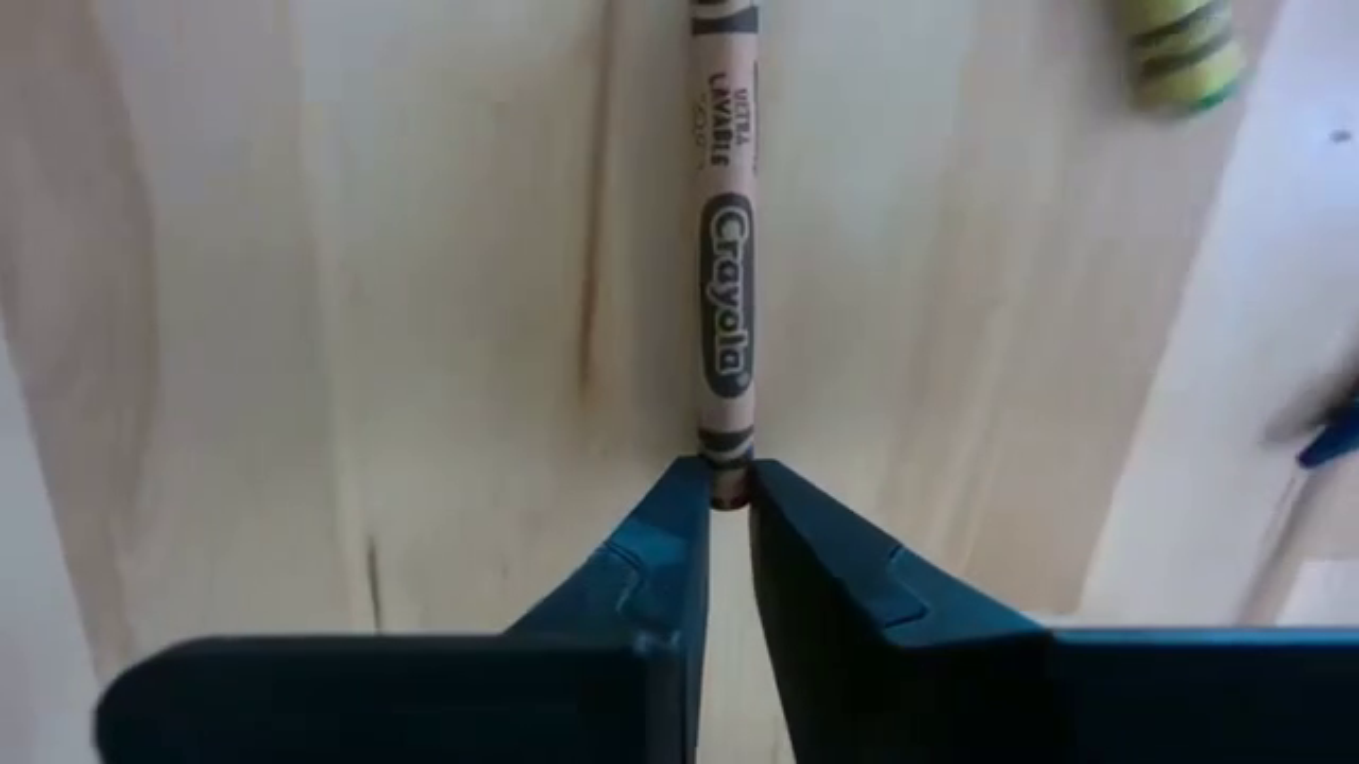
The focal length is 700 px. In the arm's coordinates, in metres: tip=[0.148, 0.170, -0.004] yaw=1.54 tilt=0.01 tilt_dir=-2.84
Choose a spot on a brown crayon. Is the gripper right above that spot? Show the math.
Brown crayon: pixel (718, 223)
Spot straight below the gripper: (744, 480)
Error right in the picture ≈ -0.005 m
Error up in the picture ≈ 0.043 m
Picture right, in the arm's axes = (cos(yaw), sin(yaw)) = (cos(1.54), sin(1.54)) = (0.031, 1.000)
Picture up, in the arm's axes = (-sin(yaw), cos(yaw)) = (-1.000, 0.031)
Move = error right · picture right + error up · picture up = -0.005 · (0.031, 1.000) + 0.043 · (-1.000, 0.031) = (-0.043, -0.004) m
New position = tip + move = (0.148, 0.170) + (-0.043, -0.004) = (0.105, 0.166) m
Distance to move = √((-0.043)² + (-0.004)²) = 0.043 m
Lined up (within 0.02 m)? 0.043 ≥ 0.02, so no
